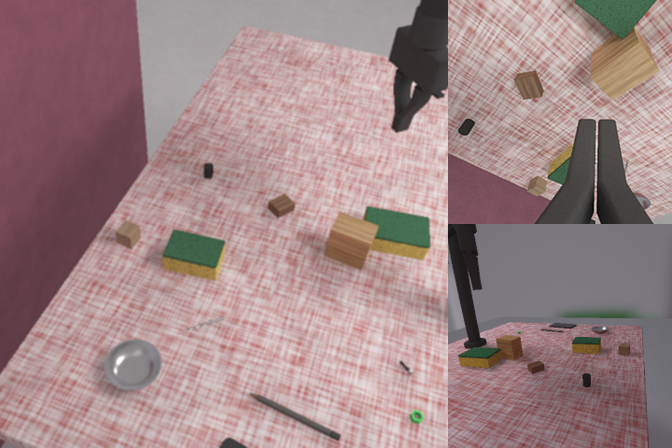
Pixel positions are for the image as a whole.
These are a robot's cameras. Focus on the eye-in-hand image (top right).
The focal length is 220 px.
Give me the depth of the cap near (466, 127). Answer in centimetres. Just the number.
42.2

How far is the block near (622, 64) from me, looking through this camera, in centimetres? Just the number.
24.4

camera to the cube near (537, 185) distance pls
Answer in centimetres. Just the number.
51.9

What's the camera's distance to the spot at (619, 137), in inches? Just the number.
16.5

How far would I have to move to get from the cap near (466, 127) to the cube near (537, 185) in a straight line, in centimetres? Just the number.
21.1

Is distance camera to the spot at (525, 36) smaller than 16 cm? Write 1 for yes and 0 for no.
0

